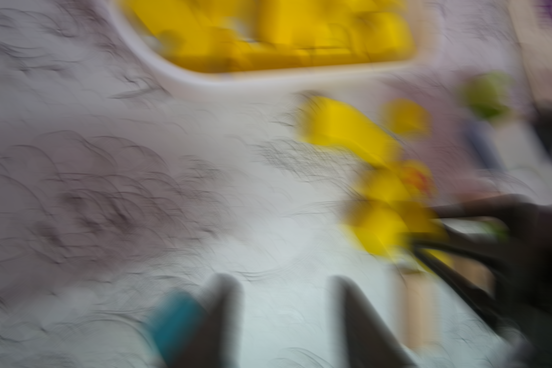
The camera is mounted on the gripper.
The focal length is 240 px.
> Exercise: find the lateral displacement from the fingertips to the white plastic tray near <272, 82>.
left by 0.4 inches
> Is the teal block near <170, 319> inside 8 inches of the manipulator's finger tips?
yes
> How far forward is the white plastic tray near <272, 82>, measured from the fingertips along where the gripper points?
3.0 inches
